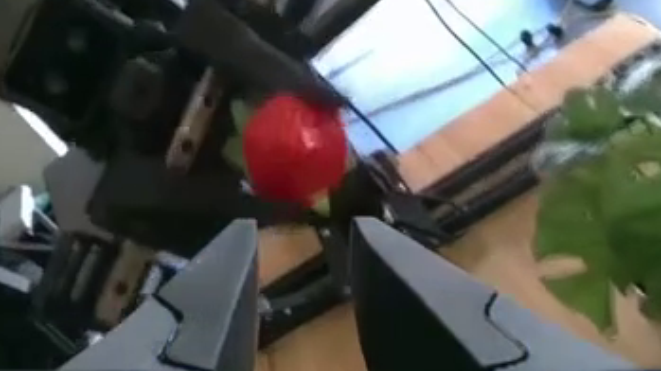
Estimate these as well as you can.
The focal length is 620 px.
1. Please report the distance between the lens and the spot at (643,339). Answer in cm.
about 51.6 cm
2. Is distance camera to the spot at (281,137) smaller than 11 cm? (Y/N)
N
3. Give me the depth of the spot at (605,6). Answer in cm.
about 231.4 cm
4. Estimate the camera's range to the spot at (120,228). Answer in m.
about 0.218 m
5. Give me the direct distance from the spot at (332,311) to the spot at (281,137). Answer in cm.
about 54.5 cm
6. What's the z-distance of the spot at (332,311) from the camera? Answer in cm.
about 69.6 cm
